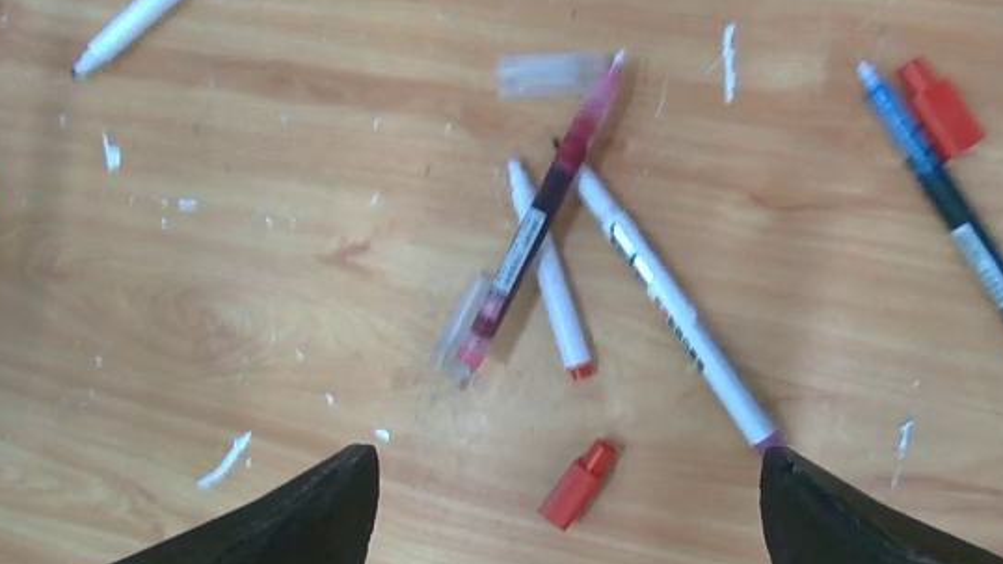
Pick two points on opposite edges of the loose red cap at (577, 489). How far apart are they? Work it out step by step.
Actual size ≈ 3.6 cm
Edges: (553, 523), (611, 441)
Size in the image = √((611 − 553)² + (523 − 441)²) = 100 px
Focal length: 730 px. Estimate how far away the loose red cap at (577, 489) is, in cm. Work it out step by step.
Distance = focal length × actual size ÷ size in the image = 730 × 3.6 ÷ 100 = 26.3 cm
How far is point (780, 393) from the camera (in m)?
0.253
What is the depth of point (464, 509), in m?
0.278
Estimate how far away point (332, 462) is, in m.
0.133
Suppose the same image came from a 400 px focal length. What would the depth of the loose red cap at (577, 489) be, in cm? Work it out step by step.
Distance = focal length × actual size ÷ size in the image = 400 × 3.6 ÷ 100 = 14.4 cm
